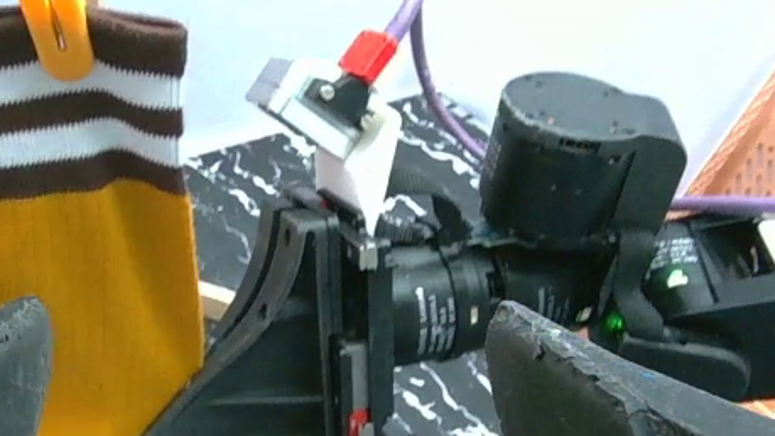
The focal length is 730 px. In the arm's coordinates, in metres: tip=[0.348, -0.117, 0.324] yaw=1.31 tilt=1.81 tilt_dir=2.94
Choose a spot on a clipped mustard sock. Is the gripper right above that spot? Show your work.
Clipped mustard sock: pixel (92, 374)
Going straight down, the gripper lands: below the picture
Error right in the picture ≈ -0.042 m
Error up in the picture ≈ 0.081 m
Picture right, in the arm's axes = (cos(yaw), sin(yaw)) = (cos(1.31), sin(1.31)) = (0.258, 0.966)
Picture up, in the arm's axes = (-sin(yaw), cos(yaw)) = (-0.966, 0.258)
Move = error right × picture right + error up × picture up = -0.042 × (0.258, 0.966) + 0.081 × (-0.966, 0.258) = (-0.089, -0.020) m
Goal = tip + move = (0.348, -0.117) + (-0.089, -0.020) = (0.259, -0.137) m
Length of the move = √((-0.089)² + (-0.020)²) = 0.091 m
Lined up (within 0.02 m)? 0.091 ≥ 0.02, so no
